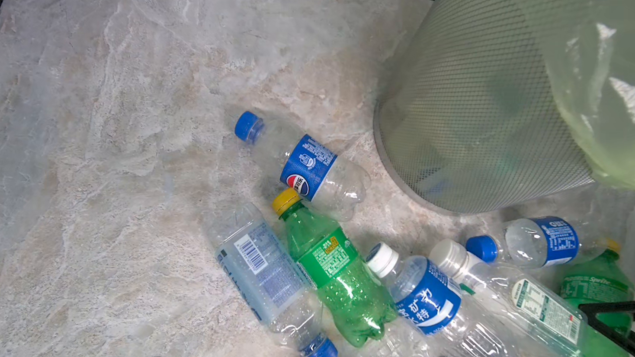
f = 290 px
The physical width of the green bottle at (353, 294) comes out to 5.0 centimeters.
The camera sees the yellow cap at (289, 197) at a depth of 29.8 centimeters.
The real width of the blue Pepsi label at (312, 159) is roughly 4.1 centimeters.
